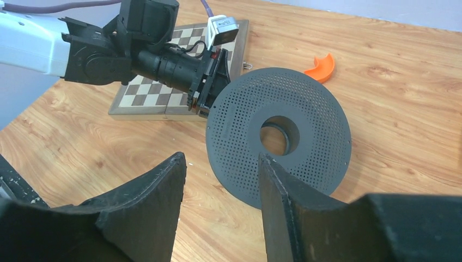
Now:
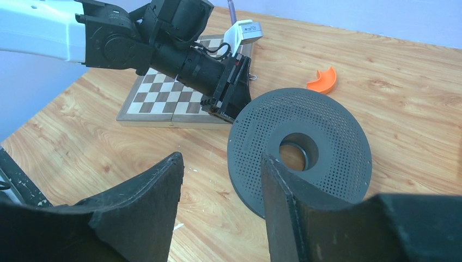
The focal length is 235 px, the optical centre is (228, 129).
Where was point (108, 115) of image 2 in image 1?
[99, 109]
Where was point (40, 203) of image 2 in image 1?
[33, 201]
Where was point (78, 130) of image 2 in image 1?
[70, 125]
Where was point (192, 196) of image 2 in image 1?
[188, 191]
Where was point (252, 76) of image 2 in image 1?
[247, 65]
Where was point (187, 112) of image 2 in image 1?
[180, 104]
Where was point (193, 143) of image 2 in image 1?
[188, 136]
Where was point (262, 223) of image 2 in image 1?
[260, 217]
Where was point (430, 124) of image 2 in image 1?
[431, 111]
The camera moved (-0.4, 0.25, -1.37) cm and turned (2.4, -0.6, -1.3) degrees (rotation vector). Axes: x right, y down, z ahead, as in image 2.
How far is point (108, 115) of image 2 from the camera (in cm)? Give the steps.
Match in image 1: (99, 109)
Lens distortion: small
Corrected for the turn = (99, 109) rotated by (-2.4, 0.6, 1.3) degrees = (103, 116)
Parallax in x = 103 − 108 = -5 px, too small to triangulate
Estimated depth ≈ 58.2 cm
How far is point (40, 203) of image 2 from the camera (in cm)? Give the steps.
Match in image 1: (33, 201)
Lens distortion: small
Corrected for the turn = (33, 201) rotated by (-2.4, 0.6, 1.3) degrees = (33, 207)
Parallax in x = 33 − 40 = -7 px, too small to triangulate
Estimated depth ≈ 49.2 cm
